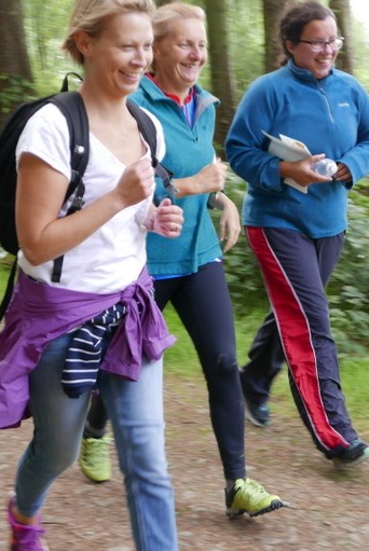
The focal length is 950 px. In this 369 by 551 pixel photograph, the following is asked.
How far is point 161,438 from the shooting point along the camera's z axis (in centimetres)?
310

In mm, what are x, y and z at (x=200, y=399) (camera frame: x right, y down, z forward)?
(100, 796, 6104)

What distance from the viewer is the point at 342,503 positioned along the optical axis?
456 centimetres

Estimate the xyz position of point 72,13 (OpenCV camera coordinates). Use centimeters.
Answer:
(-36, -84, 307)

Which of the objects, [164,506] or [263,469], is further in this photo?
[263,469]

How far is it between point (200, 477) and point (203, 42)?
2.16 metres

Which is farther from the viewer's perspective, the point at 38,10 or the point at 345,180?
the point at 38,10

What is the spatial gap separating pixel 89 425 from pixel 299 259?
1348 millimetres

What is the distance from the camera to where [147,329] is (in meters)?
3.18

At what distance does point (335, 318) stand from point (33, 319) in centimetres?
475

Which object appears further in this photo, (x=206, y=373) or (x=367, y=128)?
(x=367, y=128)

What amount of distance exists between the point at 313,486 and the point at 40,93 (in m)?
10.3

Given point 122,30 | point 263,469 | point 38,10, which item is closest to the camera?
point 122,30

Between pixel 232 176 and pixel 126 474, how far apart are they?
246 inches

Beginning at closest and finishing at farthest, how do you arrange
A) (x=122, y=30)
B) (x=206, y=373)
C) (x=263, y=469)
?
(x=122, y=30), (x=206, y=373), (x=263, y=469)

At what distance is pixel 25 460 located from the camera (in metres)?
3.36

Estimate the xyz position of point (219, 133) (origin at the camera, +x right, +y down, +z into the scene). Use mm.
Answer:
(399, -1621, 10869)

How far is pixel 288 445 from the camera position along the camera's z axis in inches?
211

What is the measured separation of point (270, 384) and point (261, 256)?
3.03 ft

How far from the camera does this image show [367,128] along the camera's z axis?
509cm

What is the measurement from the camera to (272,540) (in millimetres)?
4117

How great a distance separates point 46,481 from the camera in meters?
3.35

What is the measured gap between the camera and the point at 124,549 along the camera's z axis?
3954 millimetres
